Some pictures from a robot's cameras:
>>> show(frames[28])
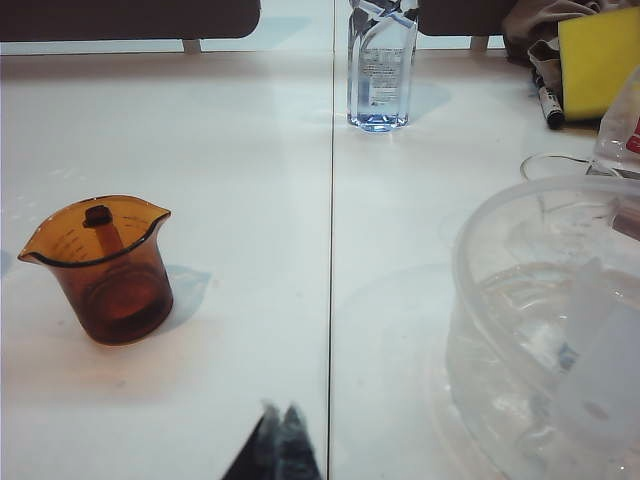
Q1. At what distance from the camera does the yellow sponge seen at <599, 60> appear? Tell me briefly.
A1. 429 millimetres.

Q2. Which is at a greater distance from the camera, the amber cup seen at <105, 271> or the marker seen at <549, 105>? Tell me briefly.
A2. Probably the marker.

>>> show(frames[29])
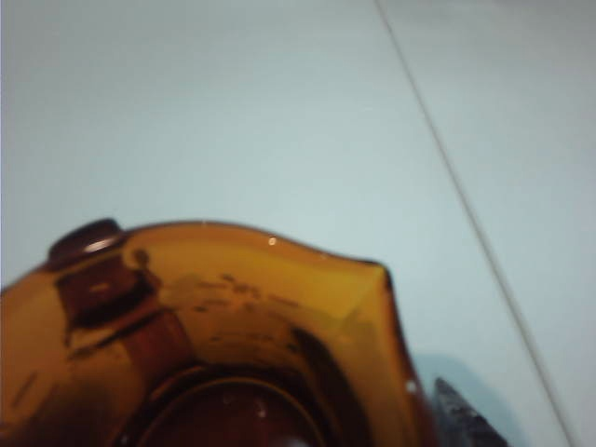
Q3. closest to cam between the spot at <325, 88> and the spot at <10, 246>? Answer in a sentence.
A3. Pretty sure it's the spot at <10, 246>.

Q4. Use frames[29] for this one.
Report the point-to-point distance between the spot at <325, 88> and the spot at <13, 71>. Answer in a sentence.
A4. It comes to 136 millimetres.

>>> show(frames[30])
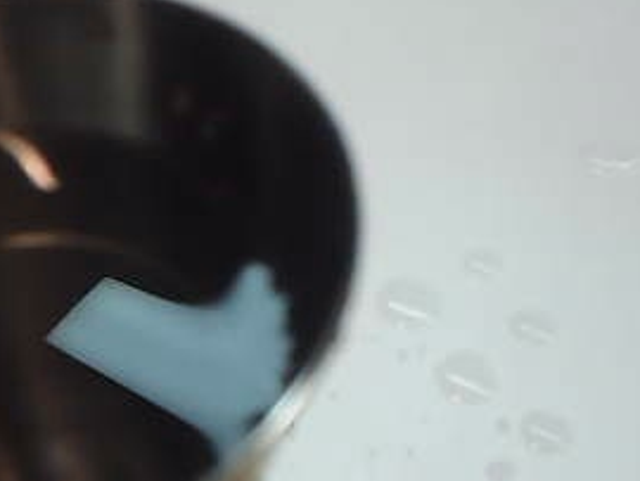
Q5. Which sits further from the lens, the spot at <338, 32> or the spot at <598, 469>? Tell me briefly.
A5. The spot at <338, 32>, by depth.

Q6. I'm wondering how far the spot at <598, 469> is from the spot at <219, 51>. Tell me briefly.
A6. Around 138 millimetres.

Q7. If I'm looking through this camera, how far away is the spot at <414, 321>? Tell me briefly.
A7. Roughly 202 millimetres.

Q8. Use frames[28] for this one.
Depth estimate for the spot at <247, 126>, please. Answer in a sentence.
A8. The spot at <247, 126> sits about 460 millimetres away.

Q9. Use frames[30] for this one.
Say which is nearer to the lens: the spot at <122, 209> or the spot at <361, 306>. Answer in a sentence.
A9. The spot at <122, 209> is the nearer one.

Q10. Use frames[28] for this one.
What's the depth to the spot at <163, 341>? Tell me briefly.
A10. 251 millimetres from the camera.

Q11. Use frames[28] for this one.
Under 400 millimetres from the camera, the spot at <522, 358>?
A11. yes

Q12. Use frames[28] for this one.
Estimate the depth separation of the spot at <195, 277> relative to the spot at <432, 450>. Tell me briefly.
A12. Just about 89 millimetres.

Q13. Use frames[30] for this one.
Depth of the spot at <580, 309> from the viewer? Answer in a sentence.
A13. I'd say 205 millimetres.

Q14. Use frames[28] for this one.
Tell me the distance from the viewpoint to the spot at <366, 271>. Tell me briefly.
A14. 292 millimetres or so.

